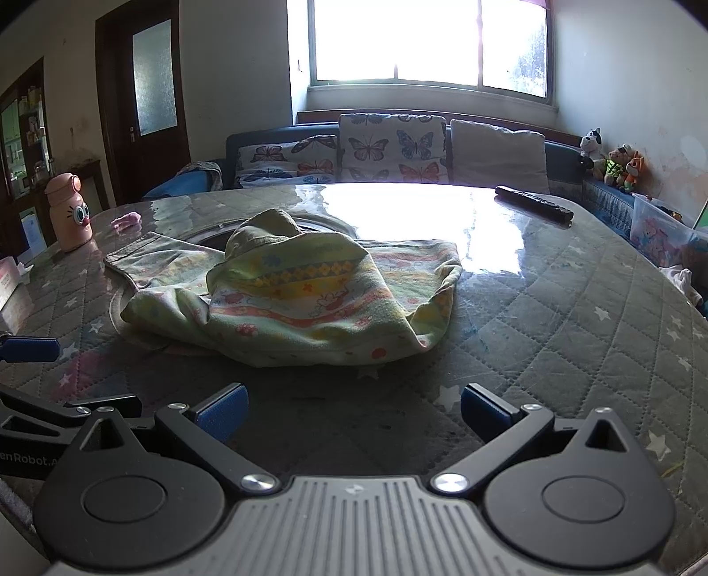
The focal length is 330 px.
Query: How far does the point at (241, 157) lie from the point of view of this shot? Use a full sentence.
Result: The point at (241, 157) sits 178cm from the camera.
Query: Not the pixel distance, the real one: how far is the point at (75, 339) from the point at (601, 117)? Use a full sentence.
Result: The estimated distance from the point at (601, 117) to the point at (75, 339) is 271cm.
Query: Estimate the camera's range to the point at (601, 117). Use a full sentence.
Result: By my estimate, the point at (601, 117) is 149cm from the camera.
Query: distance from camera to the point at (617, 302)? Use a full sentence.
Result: Relative to the camera, the point at (617, 302) sits at a depth of 28cm.
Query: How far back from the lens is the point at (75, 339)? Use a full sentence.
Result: Seen from the camera, the point at (75, 339) lies at a depth of 26cm.
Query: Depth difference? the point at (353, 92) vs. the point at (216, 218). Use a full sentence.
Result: The extra depth of the point at (353, 92) over the point at (216, 218) is 169cm.
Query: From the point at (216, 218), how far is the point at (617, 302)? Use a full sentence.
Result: The distance from the point at (216, 218) to the point at (617, 302) is 60cm.
